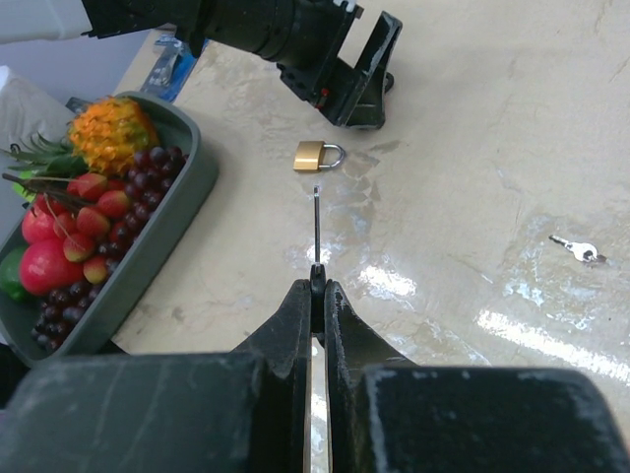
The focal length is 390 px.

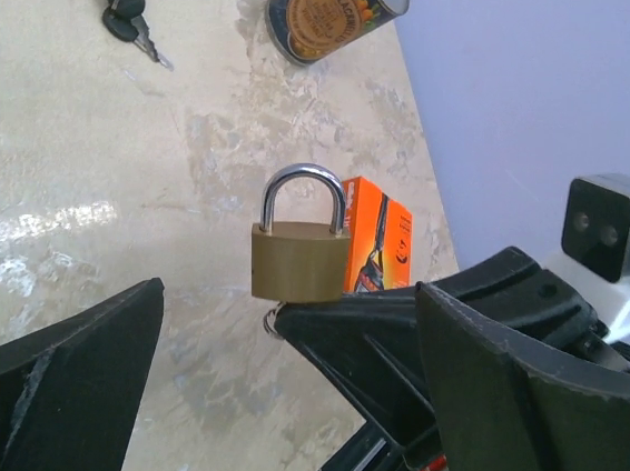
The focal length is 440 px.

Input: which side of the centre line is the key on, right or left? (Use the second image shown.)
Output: left
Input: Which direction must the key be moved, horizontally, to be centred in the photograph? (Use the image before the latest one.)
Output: left
